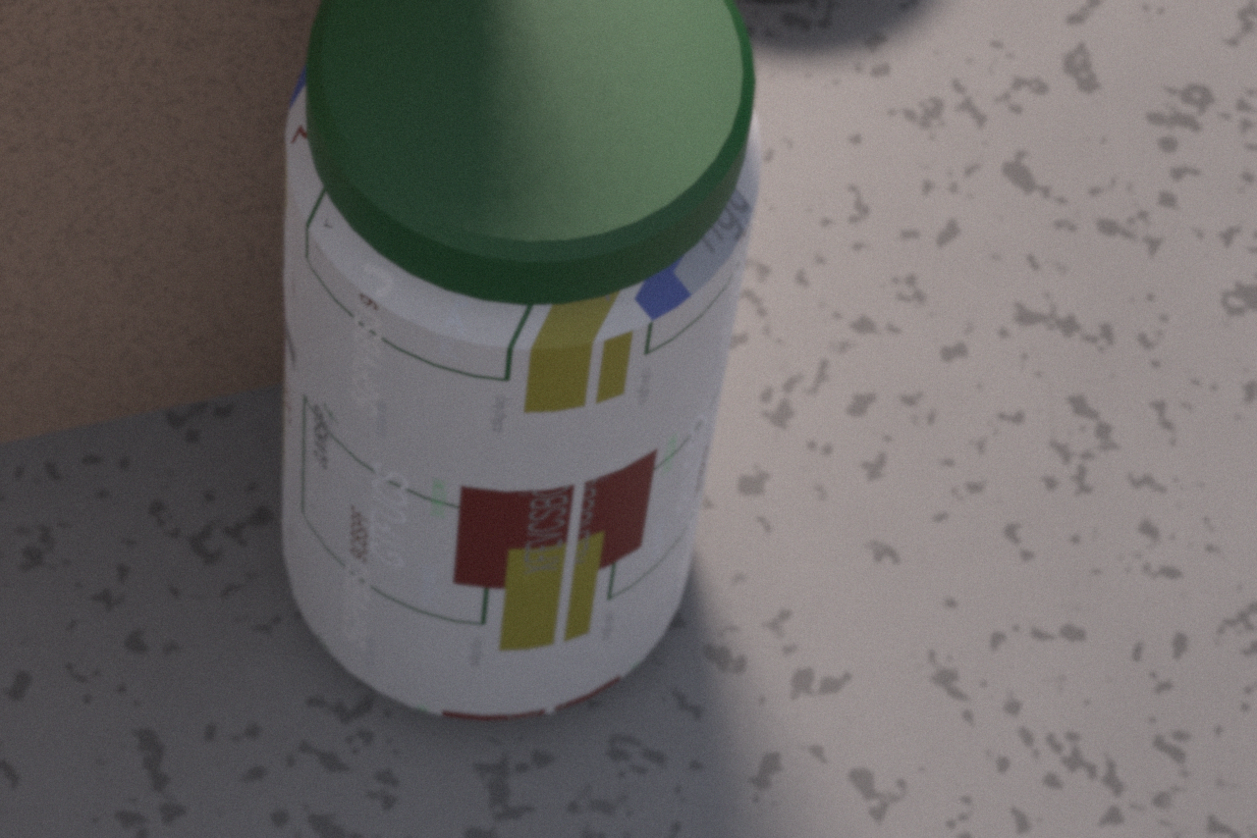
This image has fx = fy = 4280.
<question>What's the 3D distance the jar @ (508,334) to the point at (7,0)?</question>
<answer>8.7cm</answer>
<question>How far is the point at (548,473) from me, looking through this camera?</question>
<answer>Its depth is about 60.5cm.</answer>
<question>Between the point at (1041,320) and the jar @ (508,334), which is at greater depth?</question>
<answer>The point at (1041,320), by depth.</answer>
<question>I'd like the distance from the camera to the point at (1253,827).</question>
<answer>The camera is 68.1cm from the point at (1253,827).</answer>
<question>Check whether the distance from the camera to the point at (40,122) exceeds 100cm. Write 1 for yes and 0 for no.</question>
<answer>0</answer>
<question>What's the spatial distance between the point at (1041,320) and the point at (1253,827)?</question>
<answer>It's about 9.7cm.</answer>
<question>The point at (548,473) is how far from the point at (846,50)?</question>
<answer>Around 16.9cm.</answer>
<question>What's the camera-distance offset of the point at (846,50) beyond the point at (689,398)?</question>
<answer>The point at (846,50) is farther by 14.0cm.</answer>
